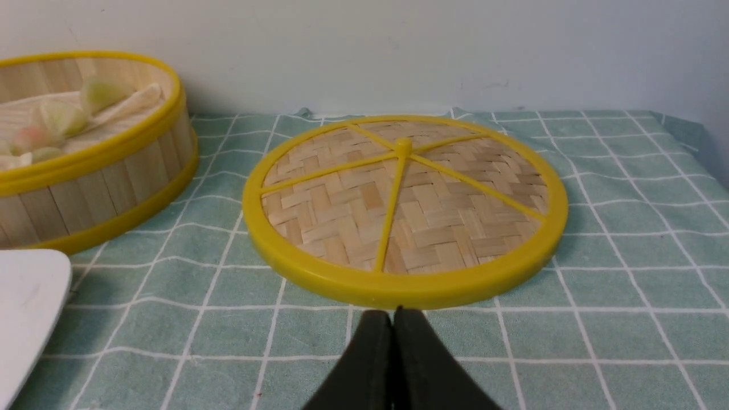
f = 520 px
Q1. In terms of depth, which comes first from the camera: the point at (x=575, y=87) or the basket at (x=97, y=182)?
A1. The basket at (x=97, y=182)

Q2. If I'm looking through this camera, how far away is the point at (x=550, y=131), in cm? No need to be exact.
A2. Approximately 49 centimetres

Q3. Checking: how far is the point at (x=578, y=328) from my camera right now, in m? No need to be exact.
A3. Approximately 0.11 metres

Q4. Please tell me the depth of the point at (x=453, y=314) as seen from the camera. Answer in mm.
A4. Approximately 304 millimetres

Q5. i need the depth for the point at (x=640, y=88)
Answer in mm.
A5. Approximately 516 millimetres

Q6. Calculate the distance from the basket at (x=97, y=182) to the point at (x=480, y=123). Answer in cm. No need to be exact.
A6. Approximately 34 centimetres

